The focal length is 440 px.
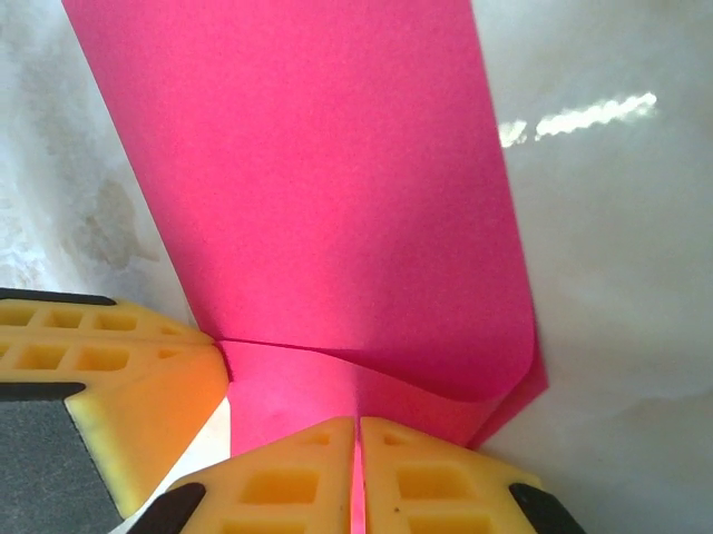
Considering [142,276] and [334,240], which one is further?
[142,276]

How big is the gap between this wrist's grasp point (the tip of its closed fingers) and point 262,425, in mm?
36

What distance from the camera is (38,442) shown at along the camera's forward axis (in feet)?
0.25

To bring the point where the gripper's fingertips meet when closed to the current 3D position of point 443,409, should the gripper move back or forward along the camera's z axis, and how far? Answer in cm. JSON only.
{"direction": "back", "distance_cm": 1.8}

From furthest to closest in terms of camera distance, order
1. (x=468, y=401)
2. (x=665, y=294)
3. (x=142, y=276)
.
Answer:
(x=142, y=276), (x=468, y=401), (x=665, y=294)

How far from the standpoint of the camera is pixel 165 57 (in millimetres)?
89

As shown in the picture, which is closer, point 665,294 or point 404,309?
point 665,294

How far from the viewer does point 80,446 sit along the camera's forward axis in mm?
78

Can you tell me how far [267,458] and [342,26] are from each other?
0.07 metres

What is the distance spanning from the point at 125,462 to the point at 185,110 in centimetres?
7.1

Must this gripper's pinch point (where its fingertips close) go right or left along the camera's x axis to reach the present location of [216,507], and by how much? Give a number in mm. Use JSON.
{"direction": "left", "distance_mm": 19}

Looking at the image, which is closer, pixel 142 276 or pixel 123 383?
pixel 123 383

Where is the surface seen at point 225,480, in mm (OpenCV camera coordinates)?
(-20, 31, 65)

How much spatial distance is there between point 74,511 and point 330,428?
4.9 centimetres

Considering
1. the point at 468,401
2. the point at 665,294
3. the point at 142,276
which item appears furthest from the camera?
the point at 142,276

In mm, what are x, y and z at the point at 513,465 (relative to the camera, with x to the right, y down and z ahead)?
(25, 32, 71)

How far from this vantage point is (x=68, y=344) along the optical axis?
0.10 m

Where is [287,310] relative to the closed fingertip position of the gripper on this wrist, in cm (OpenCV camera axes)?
(-1.5, -2.7, 0.0)

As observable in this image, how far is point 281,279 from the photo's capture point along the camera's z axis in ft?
0.30

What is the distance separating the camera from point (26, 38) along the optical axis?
5.06 inches

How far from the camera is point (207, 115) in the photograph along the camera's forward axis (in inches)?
3.45

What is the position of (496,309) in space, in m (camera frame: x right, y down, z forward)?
(0.020, 0.005, 0.063)

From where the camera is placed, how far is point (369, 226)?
7.2 cm

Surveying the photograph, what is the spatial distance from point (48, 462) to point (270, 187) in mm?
63

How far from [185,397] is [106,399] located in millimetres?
21

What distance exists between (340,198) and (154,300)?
8.9cm

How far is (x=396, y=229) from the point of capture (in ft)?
0.23
